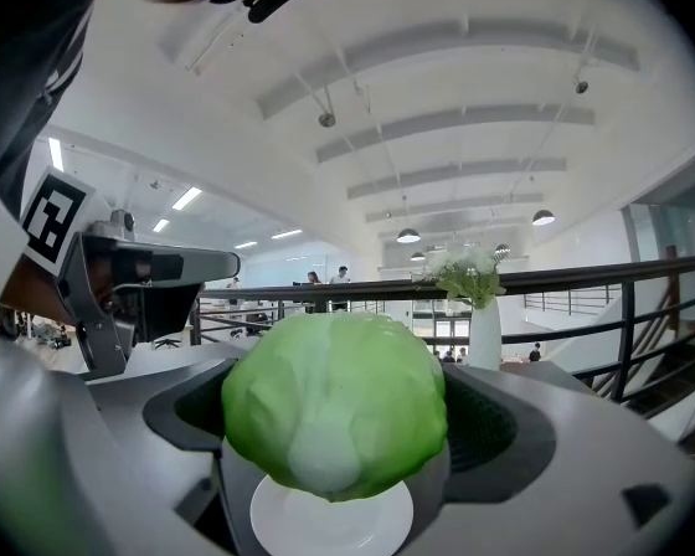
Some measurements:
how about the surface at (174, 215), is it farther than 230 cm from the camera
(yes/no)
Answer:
Yes
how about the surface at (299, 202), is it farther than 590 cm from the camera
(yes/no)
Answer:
No
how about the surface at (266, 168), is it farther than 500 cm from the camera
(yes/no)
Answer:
No
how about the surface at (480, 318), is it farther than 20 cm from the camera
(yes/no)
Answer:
Yes
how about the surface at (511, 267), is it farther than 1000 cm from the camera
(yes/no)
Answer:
No
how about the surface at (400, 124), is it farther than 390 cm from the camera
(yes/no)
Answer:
No
